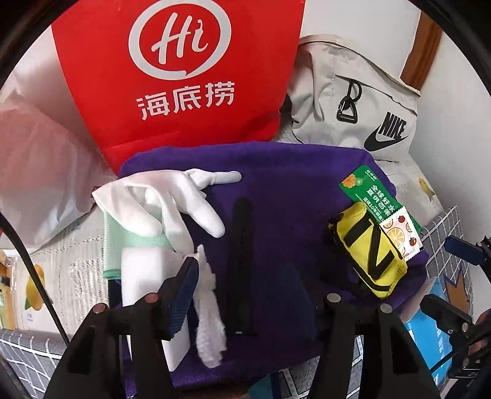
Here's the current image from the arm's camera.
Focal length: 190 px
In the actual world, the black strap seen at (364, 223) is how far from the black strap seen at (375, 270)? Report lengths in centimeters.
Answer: 5.4cm
